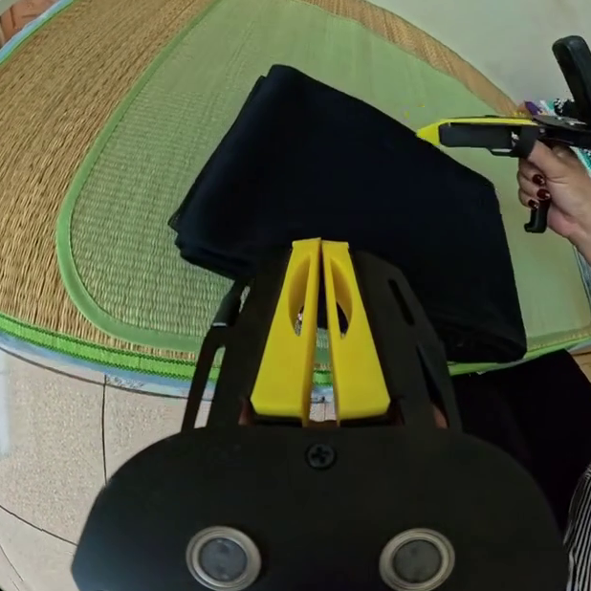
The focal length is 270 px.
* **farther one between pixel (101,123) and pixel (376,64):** pixel (376,64)
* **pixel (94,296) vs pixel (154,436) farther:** pixel (154,436)
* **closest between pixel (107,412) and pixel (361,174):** pixel (361,174)
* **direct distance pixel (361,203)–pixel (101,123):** 31cm
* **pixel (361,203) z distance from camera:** 24cm
